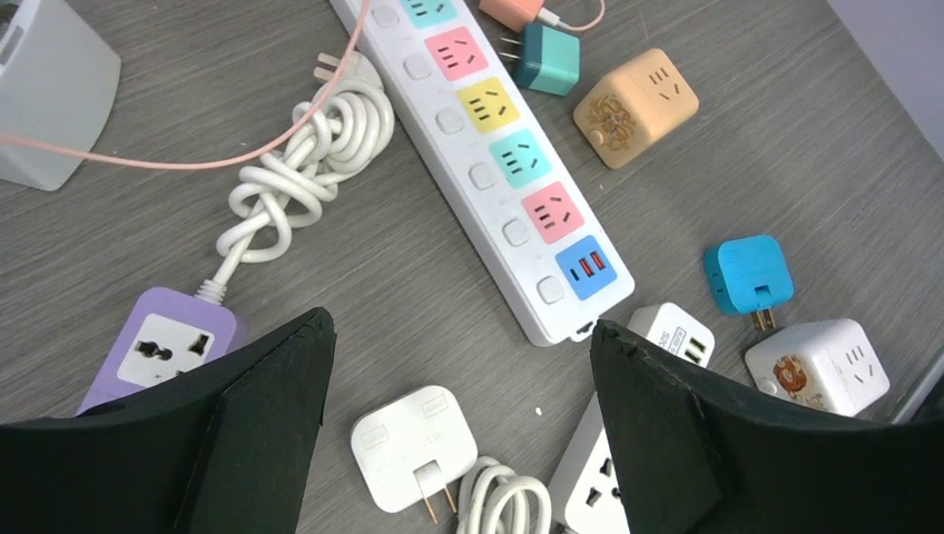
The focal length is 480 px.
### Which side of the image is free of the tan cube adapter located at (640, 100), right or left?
Left

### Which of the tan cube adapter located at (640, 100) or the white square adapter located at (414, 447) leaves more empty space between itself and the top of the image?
The white square adapter

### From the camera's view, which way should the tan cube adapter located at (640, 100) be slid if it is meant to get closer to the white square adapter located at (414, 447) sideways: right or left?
Left

